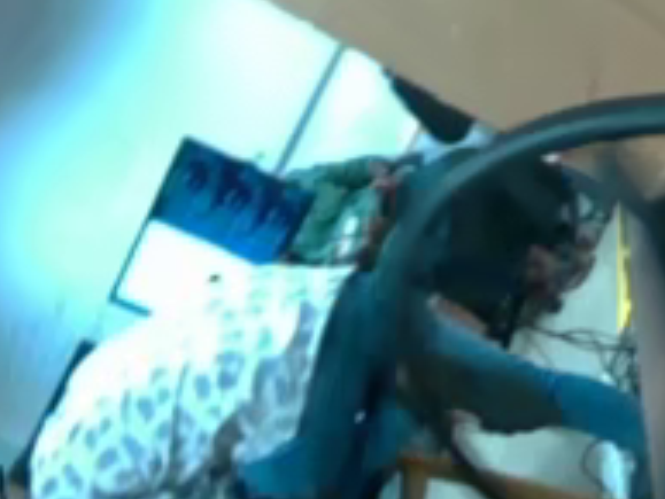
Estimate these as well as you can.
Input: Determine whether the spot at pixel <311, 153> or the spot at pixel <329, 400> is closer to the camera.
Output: the spot at pixel <329, 400>
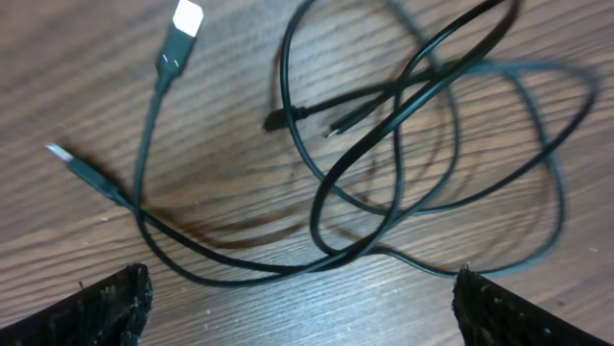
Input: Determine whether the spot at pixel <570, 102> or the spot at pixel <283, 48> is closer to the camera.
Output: the spot at pixel <283, 48>
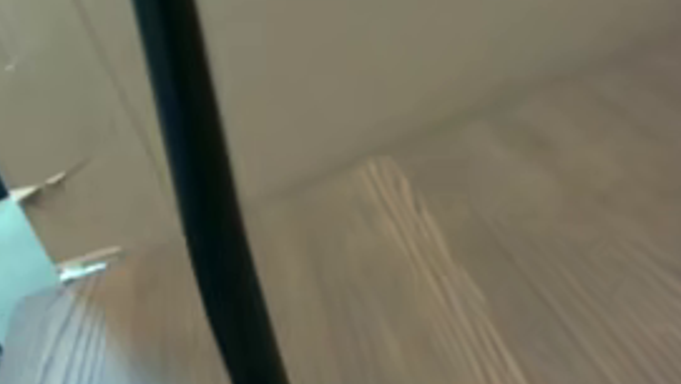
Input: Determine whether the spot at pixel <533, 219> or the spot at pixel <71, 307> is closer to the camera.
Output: the spot at pixel <533, 219>
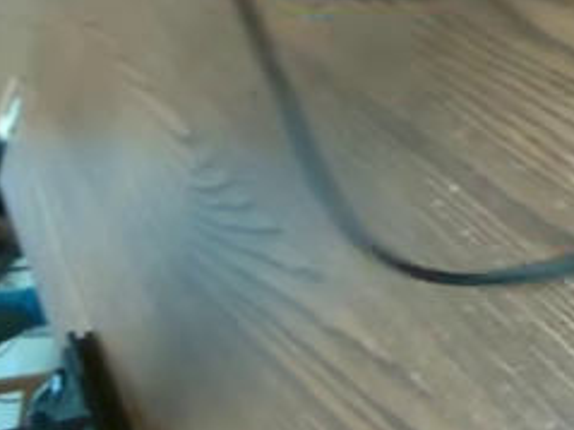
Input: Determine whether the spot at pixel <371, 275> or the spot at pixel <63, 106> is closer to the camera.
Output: the spot at pixel <371, 275>
